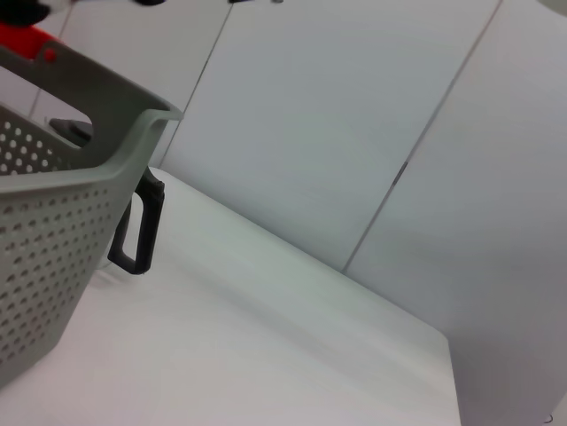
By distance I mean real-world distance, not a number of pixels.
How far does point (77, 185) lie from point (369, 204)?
69.7 centimetres

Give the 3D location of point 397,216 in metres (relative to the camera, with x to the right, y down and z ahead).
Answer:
(0.200, -0.001, 0.902)

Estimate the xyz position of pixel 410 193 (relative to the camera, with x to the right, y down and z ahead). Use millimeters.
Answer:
(219, -37, 892)

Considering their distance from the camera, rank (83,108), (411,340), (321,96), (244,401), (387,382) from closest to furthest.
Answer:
1. (83,108)
2. (244,401)
3. (387,382)
4. (411,340)
5. (321,96)

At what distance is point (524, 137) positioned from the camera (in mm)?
836

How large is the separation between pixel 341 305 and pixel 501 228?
0.297 m

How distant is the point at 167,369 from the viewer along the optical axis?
43.6cm

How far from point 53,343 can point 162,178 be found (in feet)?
1.913

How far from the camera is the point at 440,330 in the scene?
905 millimetres

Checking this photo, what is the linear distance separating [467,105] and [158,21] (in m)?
0.544

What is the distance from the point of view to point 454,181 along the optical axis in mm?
870

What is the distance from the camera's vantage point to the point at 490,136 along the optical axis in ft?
2.782

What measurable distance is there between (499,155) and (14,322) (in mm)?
753

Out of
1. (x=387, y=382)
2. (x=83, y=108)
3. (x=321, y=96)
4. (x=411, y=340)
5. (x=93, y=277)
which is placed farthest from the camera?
(x=321, y=96)

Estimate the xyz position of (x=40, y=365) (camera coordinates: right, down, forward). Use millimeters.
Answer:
(-161, 101, 369)

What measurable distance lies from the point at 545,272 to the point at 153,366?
2.186ft

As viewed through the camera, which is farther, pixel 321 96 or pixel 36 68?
pixel 321 96

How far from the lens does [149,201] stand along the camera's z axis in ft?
1.601

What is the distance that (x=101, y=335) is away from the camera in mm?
435

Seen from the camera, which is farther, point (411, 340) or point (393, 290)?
point (393, 290)

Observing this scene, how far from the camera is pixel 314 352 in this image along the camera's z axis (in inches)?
23.38

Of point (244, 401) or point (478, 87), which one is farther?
point (478, 87)

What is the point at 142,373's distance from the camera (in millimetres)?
415
